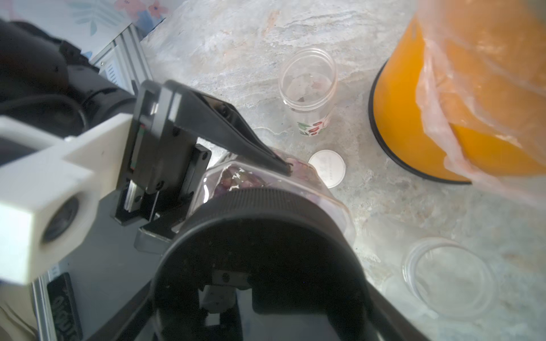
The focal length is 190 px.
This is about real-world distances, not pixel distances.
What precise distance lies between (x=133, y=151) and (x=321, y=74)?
18.1 cm

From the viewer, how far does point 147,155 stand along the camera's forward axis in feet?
0.396

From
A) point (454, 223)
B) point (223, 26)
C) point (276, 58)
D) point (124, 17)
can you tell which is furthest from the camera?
point (124, 17)

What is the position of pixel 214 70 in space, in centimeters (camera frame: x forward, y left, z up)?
(42.1, 10.2, 20.5)

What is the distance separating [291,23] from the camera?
1.245 ft

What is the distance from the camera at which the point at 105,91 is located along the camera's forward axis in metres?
0.157

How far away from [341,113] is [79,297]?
727mm

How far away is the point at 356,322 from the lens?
0.247ft

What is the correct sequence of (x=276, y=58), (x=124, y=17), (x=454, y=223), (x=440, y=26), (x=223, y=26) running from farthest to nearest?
1. (x=124, y=17)
2. (x=223, y=26)
3. (x=276, y=58)
4. (x=454, y=223)
5. (x=440, y=26)

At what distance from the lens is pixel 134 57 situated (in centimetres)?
49.7

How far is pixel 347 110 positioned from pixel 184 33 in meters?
0.410

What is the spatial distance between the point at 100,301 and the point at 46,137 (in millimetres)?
565

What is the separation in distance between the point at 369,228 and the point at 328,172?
107 mm

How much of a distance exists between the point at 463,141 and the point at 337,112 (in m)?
0.200

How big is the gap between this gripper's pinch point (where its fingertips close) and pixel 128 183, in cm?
10.5

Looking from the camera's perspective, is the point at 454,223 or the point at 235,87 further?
the point at 235,87

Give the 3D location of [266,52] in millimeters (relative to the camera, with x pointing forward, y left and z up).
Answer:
(389, -12, 225)

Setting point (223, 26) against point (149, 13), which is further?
point (149, 13)

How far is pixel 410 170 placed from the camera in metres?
0.297

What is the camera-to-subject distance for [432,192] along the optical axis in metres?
0.293

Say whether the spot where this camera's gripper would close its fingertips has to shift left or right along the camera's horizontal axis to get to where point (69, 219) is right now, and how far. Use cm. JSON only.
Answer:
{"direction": "left", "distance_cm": 7.4}

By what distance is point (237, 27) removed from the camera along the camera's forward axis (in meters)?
0.415

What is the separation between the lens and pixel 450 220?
28.4cm

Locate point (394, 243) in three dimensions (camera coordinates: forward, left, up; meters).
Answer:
(0.301, -0.211, -0.108)

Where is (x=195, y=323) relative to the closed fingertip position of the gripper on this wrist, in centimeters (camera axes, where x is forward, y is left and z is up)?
(-1.3, 2.9, -1.1)

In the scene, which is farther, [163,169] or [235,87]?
[235,87]

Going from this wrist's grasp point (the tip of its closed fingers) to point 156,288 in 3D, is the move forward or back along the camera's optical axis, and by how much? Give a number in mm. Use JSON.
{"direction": "back", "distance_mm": 23}
